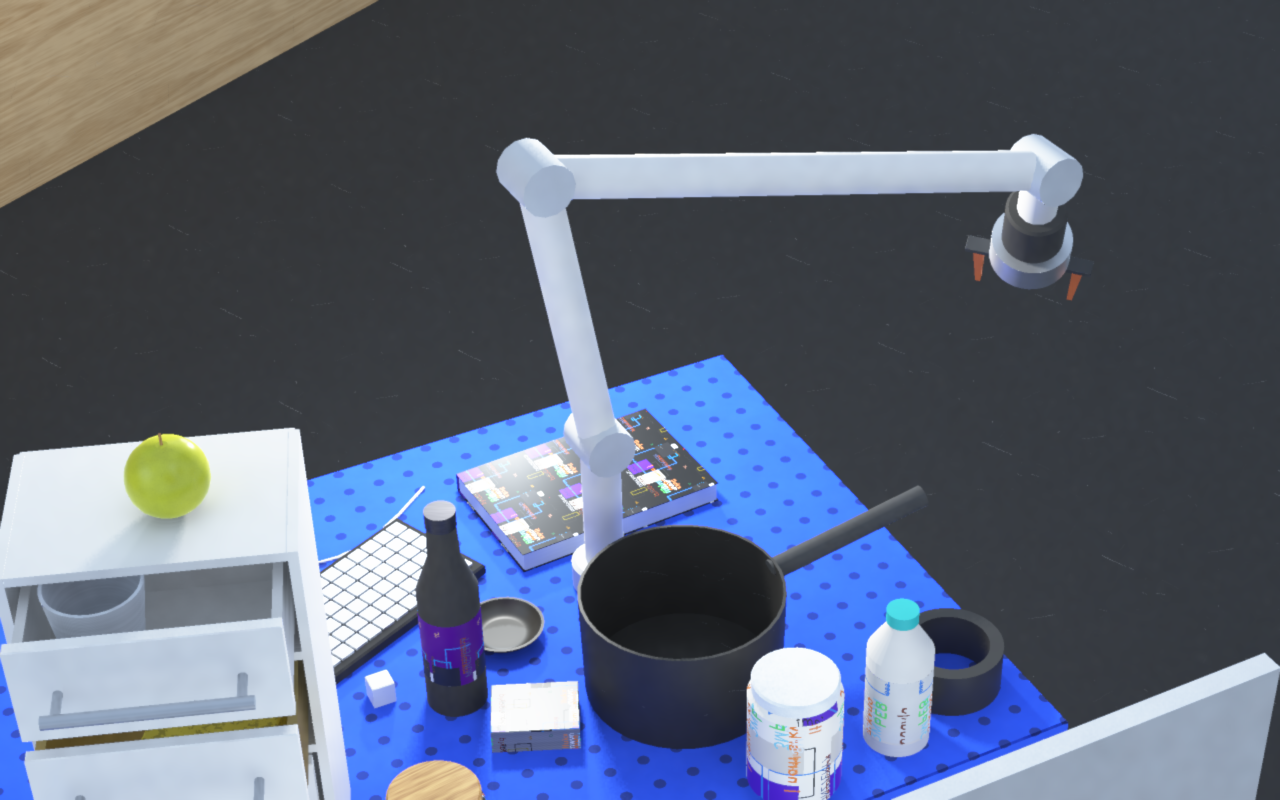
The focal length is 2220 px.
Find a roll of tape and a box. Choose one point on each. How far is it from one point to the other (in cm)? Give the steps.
Roll of tape: pixel (971, 645), depth: about 218.1 cm
Box: pixel (535, 717), depth: about 210.2 cm
Difference in the image plane: about 43.0 cm
Depth difference = 218.1 - 210.2 = 7.9 cm
Straight-line distance = sqrt(difference in the image plane^2 + depth difference^2) = sqrt(43.0^2 + 7.9^2) = 43.7 cm
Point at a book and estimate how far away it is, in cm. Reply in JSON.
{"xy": [550, 492], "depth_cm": 238.9}
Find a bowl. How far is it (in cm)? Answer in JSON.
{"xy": [510, 624], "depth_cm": 224.6}
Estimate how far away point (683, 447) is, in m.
2.45
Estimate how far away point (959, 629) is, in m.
2.18
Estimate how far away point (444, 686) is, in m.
2.12
